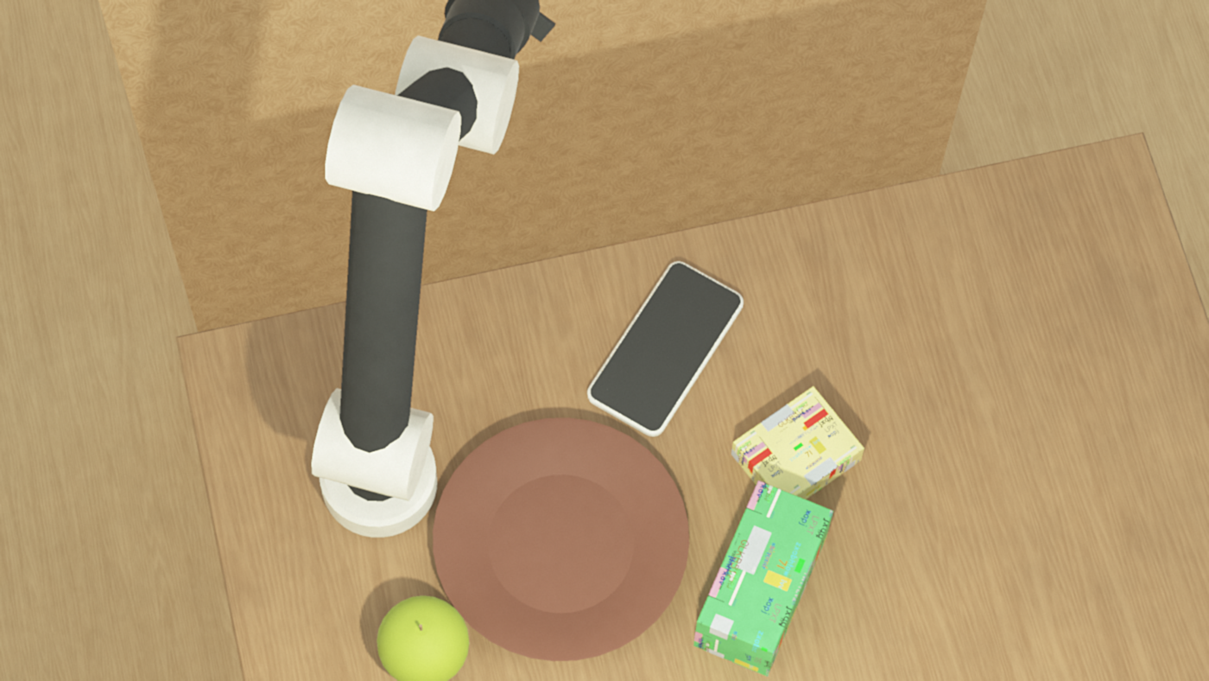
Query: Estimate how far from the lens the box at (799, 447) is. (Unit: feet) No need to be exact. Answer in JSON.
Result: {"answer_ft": 8}
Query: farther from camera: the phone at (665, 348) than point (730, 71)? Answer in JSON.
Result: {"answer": false}
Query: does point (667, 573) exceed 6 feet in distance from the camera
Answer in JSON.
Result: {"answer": true}
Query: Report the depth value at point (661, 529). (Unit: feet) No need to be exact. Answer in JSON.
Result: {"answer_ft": 8}
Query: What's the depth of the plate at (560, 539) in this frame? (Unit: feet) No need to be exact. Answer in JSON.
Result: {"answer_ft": 8}
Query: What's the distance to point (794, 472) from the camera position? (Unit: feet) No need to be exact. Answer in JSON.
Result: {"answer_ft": 8}
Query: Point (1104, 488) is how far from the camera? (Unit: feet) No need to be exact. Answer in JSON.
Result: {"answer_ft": 8}
